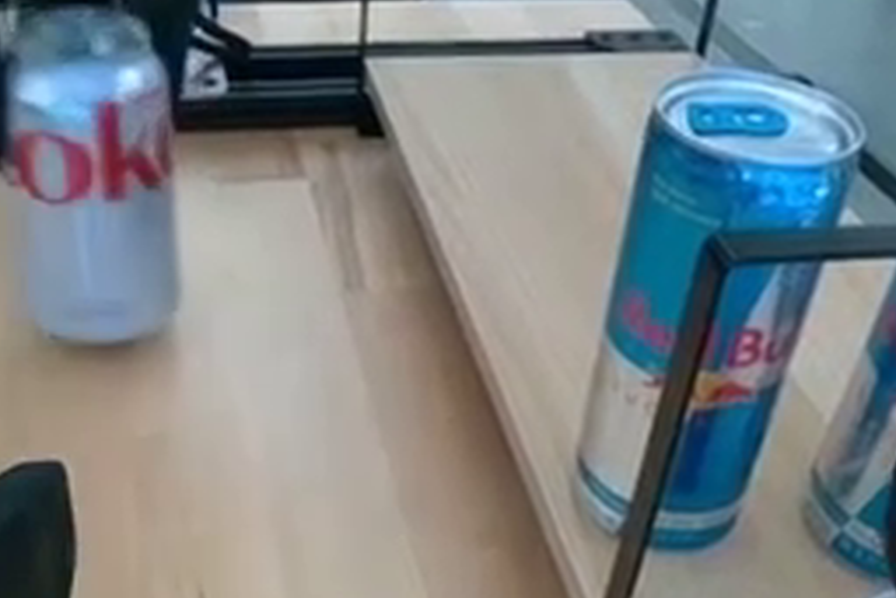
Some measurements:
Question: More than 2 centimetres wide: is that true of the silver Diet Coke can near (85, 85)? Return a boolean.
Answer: true

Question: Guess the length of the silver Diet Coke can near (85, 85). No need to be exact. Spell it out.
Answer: thirteen centimetres

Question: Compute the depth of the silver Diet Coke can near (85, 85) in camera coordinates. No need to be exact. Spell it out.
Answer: forty-one centimetres

